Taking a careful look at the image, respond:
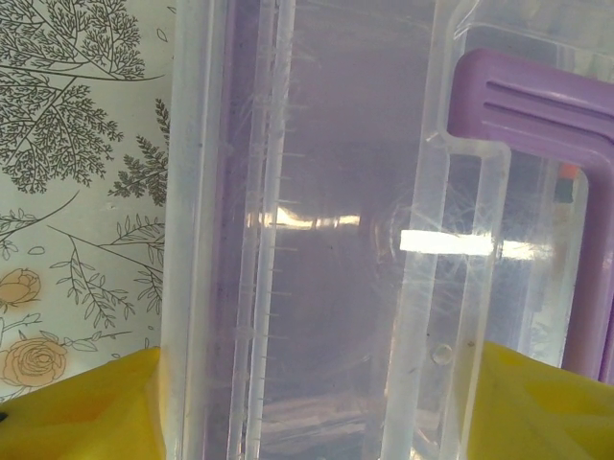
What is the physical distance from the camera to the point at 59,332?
0.624 ft

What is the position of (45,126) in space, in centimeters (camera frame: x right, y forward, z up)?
(-12.6, 17.7, 5.0)

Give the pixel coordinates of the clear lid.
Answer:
(316, 240)

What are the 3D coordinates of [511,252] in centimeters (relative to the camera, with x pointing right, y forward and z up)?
(12.6, 23.2, -1.4)

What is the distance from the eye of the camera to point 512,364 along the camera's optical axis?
79mm

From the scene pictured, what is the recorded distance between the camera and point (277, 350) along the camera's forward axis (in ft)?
0.712

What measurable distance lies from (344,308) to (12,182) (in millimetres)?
180

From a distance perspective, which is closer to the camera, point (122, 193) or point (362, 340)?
point (122, 193)

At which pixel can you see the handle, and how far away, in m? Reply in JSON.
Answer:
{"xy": [536, 105], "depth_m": 0.188}

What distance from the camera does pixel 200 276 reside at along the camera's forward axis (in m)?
0.205

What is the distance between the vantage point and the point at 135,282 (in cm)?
19.9

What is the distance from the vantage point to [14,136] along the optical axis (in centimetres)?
17.3

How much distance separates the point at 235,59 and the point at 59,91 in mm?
85

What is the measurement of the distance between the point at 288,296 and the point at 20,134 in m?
0.154

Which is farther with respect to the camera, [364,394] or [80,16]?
[364,394]

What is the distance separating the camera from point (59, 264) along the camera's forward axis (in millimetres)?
186

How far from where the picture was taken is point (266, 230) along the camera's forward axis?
20.5cm

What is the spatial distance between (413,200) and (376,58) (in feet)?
0.263

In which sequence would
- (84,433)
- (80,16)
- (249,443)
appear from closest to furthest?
(84,433), (80,16), (249,443)
